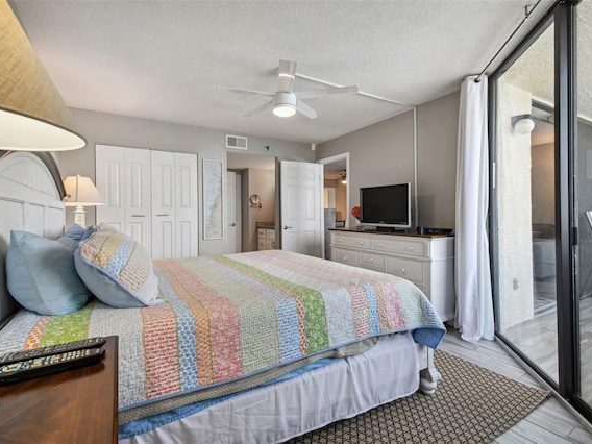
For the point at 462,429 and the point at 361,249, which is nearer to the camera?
the point at 462,429

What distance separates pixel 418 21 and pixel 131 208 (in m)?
3.82

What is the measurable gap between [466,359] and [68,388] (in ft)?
8.69

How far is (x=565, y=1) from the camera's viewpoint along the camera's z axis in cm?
178

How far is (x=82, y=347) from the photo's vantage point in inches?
34.4

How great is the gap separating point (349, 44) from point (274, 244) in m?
4.28

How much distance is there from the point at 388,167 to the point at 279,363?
3406mm

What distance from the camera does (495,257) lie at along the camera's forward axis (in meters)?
2.87

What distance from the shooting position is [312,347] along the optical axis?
1.50m

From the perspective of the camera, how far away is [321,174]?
554 centimetres

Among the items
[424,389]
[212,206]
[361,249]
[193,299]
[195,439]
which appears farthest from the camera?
[212,206]

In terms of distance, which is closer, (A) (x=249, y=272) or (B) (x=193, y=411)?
(B) (x=193, y=411)

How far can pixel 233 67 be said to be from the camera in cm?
268

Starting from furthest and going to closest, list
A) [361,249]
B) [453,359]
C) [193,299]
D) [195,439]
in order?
[361,249], [453,359], [193,299], [195,439]

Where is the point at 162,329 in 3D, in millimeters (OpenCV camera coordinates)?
(-524, 422, 1187)

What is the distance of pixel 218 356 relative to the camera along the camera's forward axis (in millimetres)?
1273

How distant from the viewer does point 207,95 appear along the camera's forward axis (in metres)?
3.32

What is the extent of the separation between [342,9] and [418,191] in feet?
7.89

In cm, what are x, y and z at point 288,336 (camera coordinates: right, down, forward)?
(-4, 54, 145)

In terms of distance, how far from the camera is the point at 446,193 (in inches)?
134

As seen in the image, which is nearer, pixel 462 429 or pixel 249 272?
pixel 462 429

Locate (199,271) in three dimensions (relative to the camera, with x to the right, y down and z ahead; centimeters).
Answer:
(-70, 36, 221)

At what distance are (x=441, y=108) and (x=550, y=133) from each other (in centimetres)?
152
